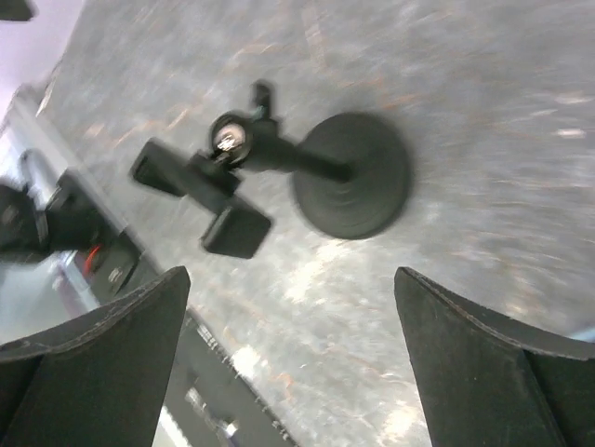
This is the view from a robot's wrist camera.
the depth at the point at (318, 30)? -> 34.2 centimeters
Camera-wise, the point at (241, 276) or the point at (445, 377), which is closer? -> The point at (445, 377)
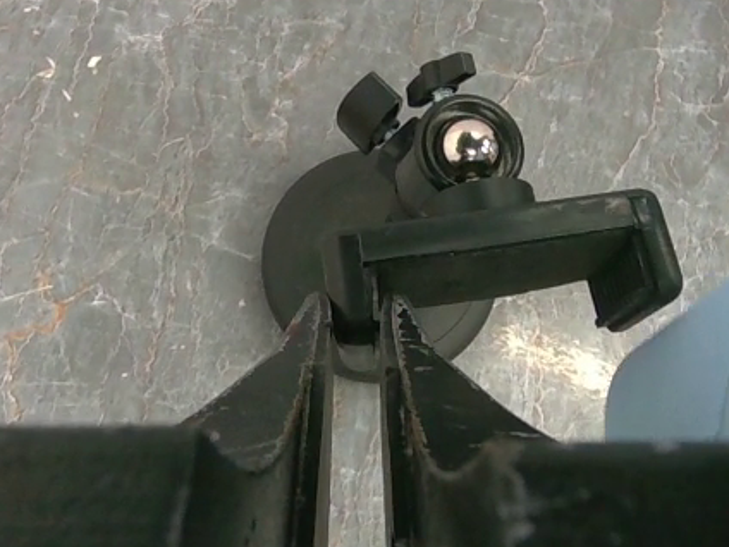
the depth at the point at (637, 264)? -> 14.6 centimeters
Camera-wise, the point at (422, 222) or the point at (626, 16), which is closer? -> The point at (422, 222)
